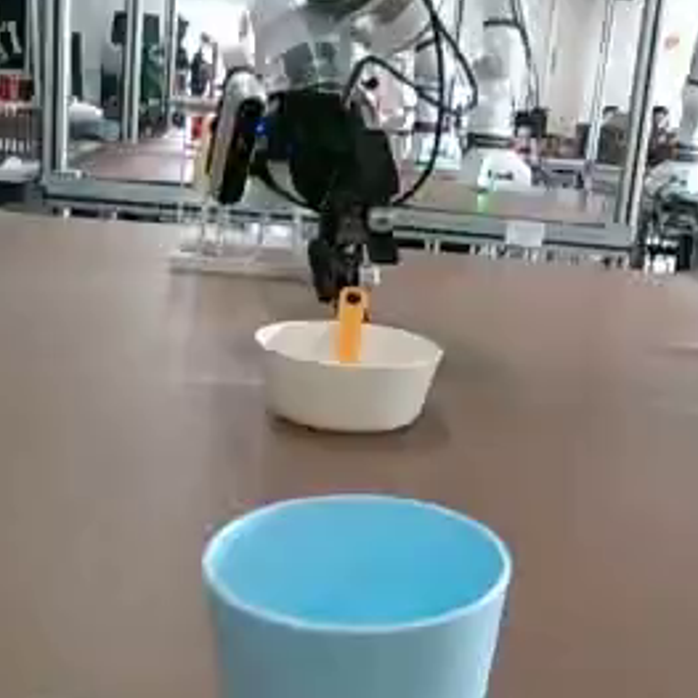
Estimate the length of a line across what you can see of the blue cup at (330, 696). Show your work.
Physical span ≈ 6.4 cm
Edge pixels: (221, 696), (484, 696)
Span in the image = 484 - 221 = 263 px
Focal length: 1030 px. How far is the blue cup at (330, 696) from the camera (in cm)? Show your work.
Distance = focal length × physical span / span in the image = 1030 × 6.4 / 263 = 25.1 cm
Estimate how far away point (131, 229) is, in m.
1.34
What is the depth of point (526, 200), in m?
2.55
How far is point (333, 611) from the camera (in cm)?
29.1
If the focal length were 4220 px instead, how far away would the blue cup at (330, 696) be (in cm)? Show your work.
Distance = focal length × physical span / span in the image = 4220 × 6.4 / 263 = 102.7 cm
